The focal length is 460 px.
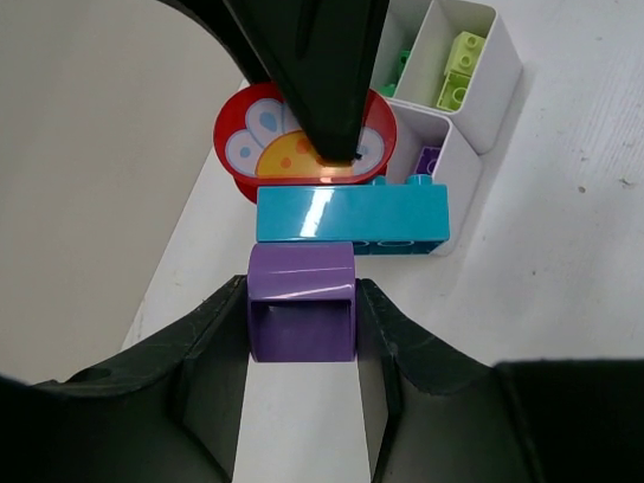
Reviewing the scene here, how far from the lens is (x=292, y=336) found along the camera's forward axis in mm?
142

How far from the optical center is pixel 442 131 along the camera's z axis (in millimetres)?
365

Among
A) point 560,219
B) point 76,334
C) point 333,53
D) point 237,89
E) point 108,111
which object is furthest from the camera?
point 237,89

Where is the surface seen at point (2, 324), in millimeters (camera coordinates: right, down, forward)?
(-374, 98, 536)

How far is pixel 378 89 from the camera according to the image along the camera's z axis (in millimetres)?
414

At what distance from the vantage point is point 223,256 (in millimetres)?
574

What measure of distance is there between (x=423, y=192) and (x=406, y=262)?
0.907 feet

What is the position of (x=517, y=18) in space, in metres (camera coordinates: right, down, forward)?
(0.178, -0.203, 0.417)

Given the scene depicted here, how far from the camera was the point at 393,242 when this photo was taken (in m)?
0.148

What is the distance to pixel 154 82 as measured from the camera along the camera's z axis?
57.8 cm

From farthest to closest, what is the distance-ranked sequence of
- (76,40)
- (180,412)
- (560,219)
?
(76,40), (560,219), (180,412)

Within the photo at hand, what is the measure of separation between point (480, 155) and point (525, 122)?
4.4 cm

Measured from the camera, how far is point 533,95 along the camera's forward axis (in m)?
0.385

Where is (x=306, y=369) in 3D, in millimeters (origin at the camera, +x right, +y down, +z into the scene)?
(-15, 123, 445)

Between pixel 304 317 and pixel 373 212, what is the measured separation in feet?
0.127

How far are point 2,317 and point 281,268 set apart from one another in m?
0.543

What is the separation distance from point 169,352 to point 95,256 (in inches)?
22.31

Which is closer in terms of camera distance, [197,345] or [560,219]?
[197,345]

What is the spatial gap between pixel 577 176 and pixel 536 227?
4.7 cm

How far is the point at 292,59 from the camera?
0.136 meters

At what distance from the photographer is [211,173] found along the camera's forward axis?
0.645 m

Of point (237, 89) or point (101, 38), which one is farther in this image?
point (237, 89)

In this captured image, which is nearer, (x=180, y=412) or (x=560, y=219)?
(x=180, y=412)
